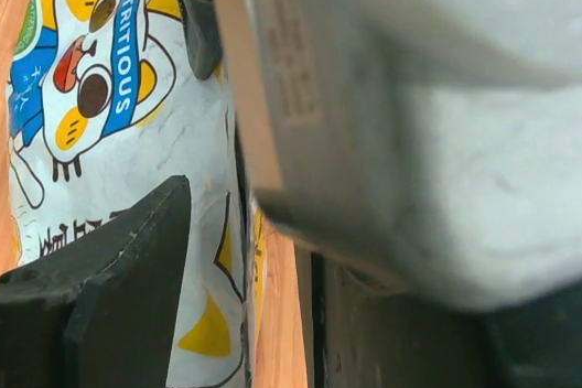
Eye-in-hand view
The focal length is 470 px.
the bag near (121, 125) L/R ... Left.
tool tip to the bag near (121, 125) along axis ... 5.4 centimetres.
